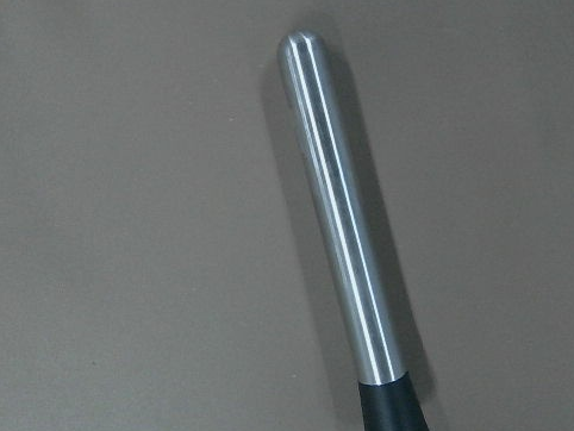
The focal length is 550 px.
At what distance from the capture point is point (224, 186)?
280 mm

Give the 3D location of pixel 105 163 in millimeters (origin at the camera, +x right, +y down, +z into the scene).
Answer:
(-90, -26, 275)

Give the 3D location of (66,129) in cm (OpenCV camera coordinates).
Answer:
(-10.9, -4.3, 27.2)

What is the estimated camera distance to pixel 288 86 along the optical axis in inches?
10.42

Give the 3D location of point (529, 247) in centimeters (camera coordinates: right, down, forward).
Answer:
(12.7, 1.7, 29.3)

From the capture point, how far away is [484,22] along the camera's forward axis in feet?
0.917

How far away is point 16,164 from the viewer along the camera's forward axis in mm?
272

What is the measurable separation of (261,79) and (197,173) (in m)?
0.057

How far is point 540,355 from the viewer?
29.9cm

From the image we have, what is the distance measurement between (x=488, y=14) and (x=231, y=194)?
160 millimetres

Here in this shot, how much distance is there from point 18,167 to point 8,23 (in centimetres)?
7.0

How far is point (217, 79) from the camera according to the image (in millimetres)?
274

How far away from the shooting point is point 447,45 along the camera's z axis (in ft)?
0.917

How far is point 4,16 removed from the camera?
0.265 m

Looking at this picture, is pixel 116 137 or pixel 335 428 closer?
pixel 116 137

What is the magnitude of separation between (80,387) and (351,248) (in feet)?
0.509

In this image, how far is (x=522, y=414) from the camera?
302 millimetres

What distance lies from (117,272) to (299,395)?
0.373 ft

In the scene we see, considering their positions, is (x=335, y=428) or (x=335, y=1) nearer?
(x=335, y=1)

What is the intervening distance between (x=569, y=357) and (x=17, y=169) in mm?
303

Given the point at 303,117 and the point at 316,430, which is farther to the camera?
the point at 316,430
